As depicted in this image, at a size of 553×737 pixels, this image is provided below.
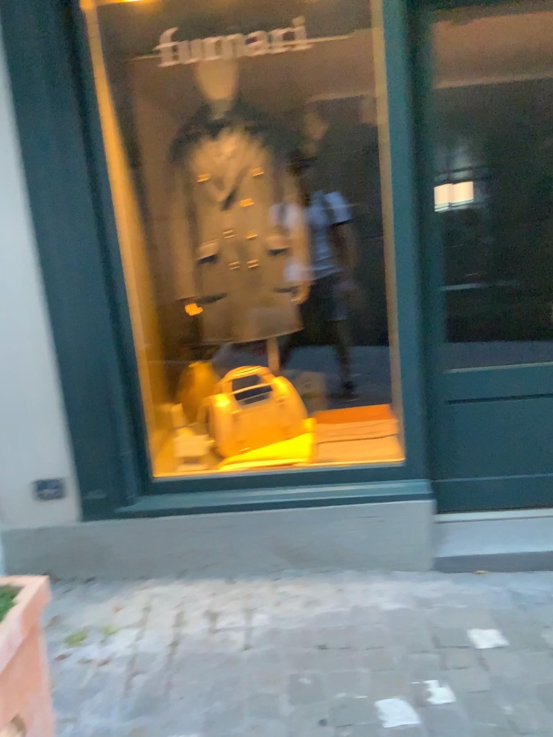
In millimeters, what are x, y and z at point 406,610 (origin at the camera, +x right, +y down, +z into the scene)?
(420, 803, 1955)

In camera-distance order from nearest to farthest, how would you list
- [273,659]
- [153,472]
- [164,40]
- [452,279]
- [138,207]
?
[273,659] < [164,40] < [452,279] < [153,472] < [138,207]

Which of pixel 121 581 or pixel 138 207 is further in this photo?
pixel 138 207

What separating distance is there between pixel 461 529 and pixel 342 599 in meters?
0.52

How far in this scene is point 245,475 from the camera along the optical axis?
2266 mm

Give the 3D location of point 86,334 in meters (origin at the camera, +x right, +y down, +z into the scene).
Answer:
(-0.67, -0.09, 2.16)

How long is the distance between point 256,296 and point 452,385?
875mm

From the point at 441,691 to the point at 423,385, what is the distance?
3.60 feet

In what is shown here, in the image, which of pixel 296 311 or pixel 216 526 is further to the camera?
pixel 296 311

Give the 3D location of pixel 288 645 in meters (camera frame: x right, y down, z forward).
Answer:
(0.04, 0.85, 1.82)

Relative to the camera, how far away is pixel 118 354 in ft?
7.18

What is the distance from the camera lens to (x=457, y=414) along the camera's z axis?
2393 mm

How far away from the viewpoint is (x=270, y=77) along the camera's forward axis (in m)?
3.26

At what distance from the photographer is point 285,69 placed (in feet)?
10.8

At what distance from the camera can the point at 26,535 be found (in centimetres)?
222

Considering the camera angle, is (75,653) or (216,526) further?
(216,526)

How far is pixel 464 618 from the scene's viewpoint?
1.89 meters

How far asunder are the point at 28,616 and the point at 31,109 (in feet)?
5.16

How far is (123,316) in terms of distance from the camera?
217 cm

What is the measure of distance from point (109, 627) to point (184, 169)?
173cm

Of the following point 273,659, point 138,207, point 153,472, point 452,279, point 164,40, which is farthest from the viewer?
point 138,207

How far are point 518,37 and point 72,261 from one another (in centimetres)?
247

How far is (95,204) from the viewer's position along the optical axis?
2064 mm
